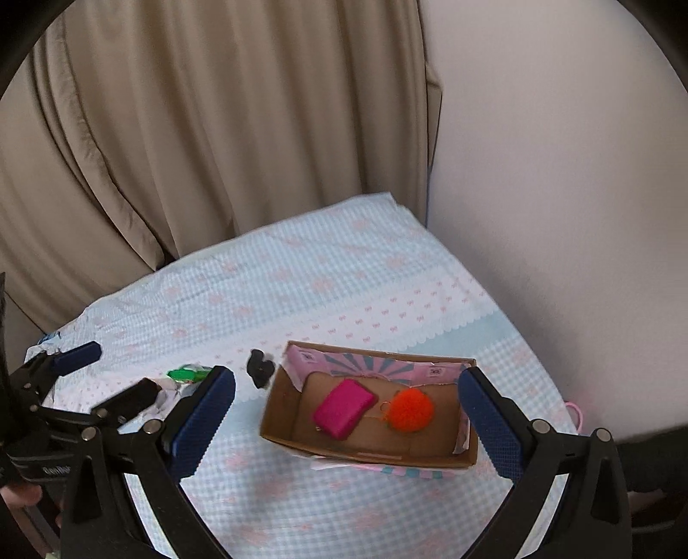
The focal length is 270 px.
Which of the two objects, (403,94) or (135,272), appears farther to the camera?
(135,272)

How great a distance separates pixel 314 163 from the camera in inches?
31.06

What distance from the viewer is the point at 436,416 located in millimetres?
405

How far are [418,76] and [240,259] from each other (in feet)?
2.51

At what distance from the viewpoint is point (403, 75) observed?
59.1 cm

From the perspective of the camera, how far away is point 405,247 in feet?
2.28

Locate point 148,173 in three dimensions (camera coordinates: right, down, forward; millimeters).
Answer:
(-633, -392, 610)

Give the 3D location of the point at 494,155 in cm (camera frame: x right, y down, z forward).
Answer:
(37.7, -34.9, 51.8)

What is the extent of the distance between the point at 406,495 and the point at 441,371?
220mm

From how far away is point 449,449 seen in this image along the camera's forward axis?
1.187 feet

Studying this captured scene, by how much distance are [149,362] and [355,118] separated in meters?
0.95

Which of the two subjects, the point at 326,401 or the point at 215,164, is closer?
the point at 326,401

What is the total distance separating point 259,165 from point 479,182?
0.67 meters

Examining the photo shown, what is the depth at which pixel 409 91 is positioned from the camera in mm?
630

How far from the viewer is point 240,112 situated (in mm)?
595

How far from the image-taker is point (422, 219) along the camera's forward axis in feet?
3.21

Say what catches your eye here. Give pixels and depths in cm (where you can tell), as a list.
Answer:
- magenta pouch (342, 408): 41.2 cm
- green packet (187, 374): 44.8 cm
- cardboard box (366, 452)
- orange pompom (410, 411): 37.9 cm

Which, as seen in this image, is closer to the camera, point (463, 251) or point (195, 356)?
point (195, 356)
